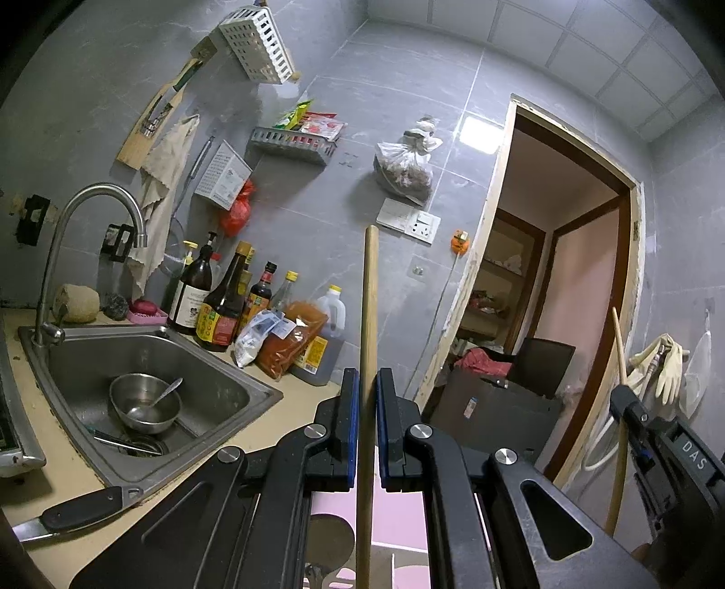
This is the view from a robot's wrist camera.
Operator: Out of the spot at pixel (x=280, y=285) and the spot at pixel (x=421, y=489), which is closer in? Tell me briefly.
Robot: Should be the spot at pixel (x=421, y=489).
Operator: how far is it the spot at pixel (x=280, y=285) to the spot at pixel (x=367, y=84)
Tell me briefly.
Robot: Best guess: 31.9 in.
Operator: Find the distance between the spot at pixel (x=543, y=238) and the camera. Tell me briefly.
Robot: It's about 75.2 in away.
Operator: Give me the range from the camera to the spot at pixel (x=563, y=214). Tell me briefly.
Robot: Approximately 66.7 in.
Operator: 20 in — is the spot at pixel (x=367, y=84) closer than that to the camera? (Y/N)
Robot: N
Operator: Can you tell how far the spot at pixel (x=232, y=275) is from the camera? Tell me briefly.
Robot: It's 23.7 in away.
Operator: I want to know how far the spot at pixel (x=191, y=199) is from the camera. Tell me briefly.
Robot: I'd say 23.5 in.
